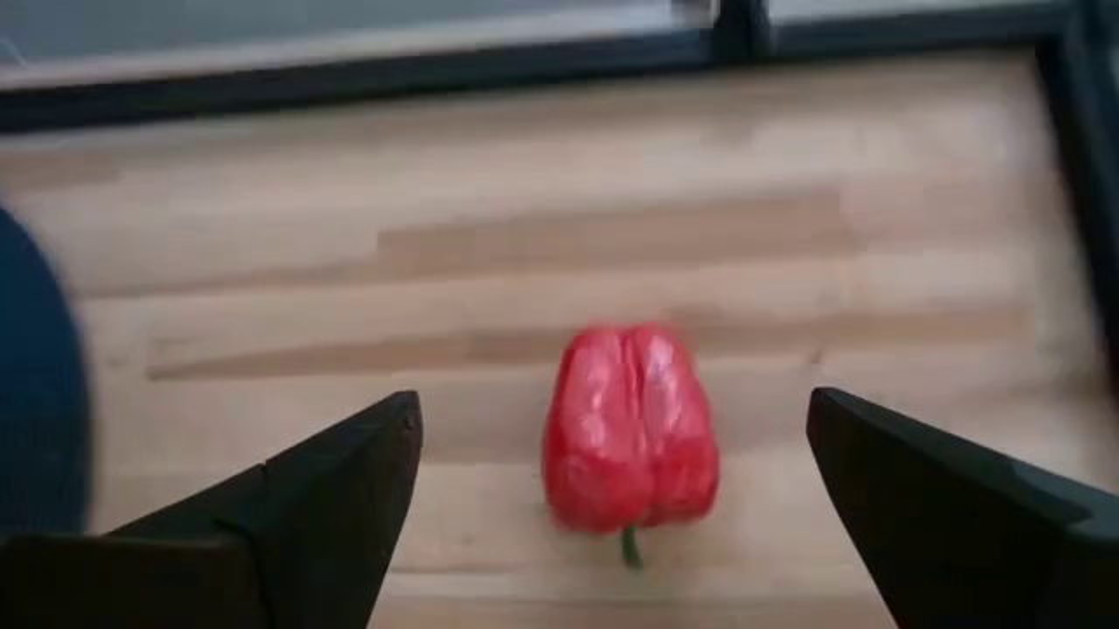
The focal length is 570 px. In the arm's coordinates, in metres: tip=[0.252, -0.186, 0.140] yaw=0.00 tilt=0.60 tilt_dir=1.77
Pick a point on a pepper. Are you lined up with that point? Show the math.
Pepper: pixel (632, 428)
Going straight down, the gripper lands at: (636, 426)
Error right in the picture ≈ -0.001 m
Error up in the picture ≈ -0.001 m
Picture right, in the arm's axes = (cos(yaw), sin(yaw)) = (cos(0.00), sin(0.00)) = (1.000, 0.000)
Picture up, in the arm's axes = (-sin(yaw), cos(yaw)) = (0.000, 1.000)
Move = error right · picture right + error up · picture up = -0.001 · (1.000, 0.000) + (-0.001) · (0.000, 1.000) = (-0.001, -0.001) m
New position = tip + move = (0.252, -0.186) + (-0.001, -0.001) = (0.251, -0.187) m
Length of the move = √((-0.001)² + (-0.001)²) = 0.001 m
Lined up (within 0.02 m)? 0.001 < 0.02, so yes
